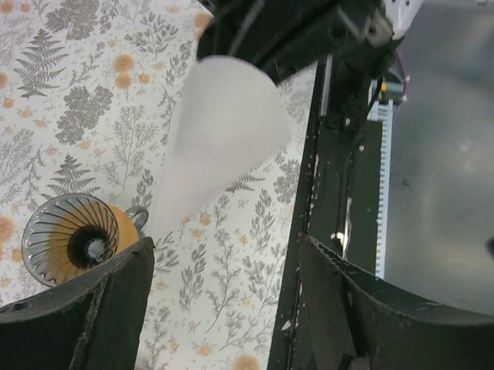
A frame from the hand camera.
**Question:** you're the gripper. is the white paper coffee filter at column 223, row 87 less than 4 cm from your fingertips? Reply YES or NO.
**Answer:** NO.

